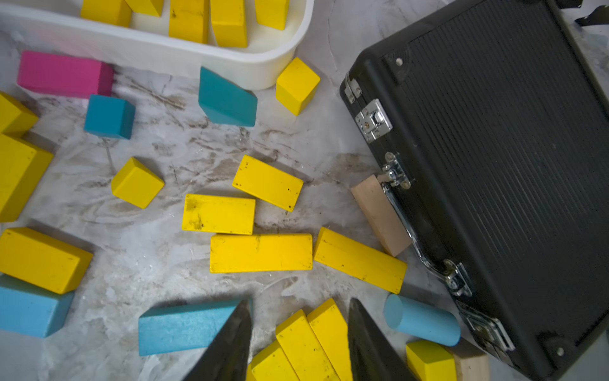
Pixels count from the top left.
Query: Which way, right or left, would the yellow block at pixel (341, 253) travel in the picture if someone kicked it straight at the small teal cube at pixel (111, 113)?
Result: left
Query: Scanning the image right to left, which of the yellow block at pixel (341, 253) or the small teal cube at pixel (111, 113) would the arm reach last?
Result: the small teal cube
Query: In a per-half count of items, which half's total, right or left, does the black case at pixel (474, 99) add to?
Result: right
